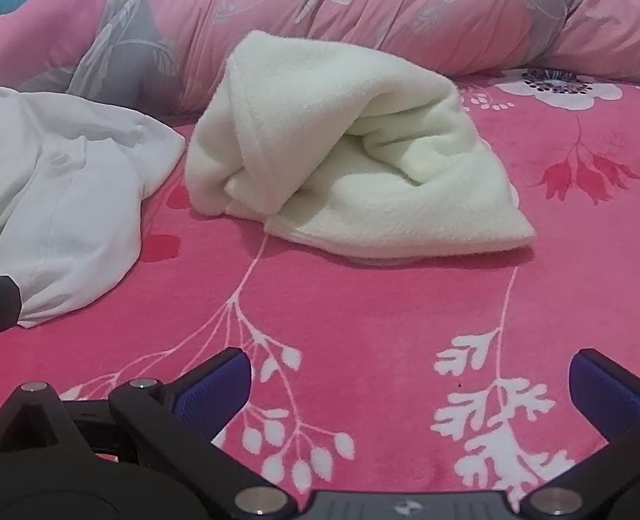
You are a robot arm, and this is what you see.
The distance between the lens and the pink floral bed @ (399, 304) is 0.37 meters.
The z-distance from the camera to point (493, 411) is 0.28 meters.
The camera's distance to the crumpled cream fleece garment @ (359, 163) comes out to 0.44 meters.
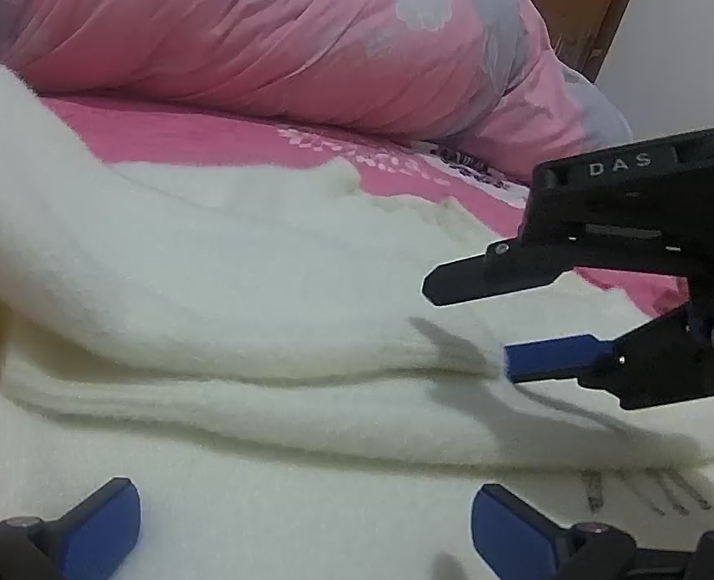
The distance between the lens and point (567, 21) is 2.00 meters.
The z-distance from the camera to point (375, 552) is 0.16 meters.
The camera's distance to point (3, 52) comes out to 0.39 meters.
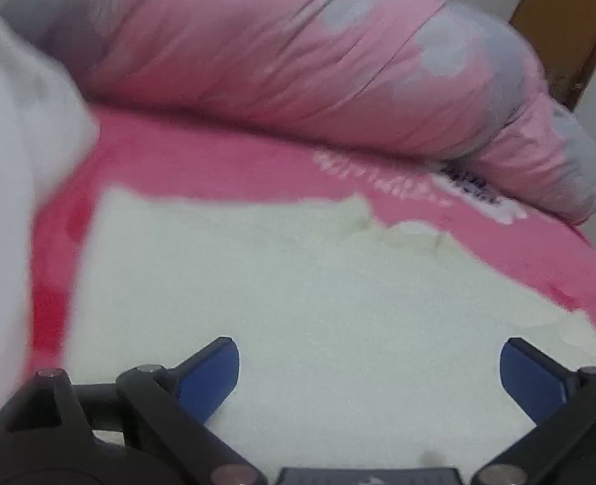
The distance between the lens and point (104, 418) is 0.09 meters.
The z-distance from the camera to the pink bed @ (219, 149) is 0.44 meters.
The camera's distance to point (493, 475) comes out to 0.06 meters.
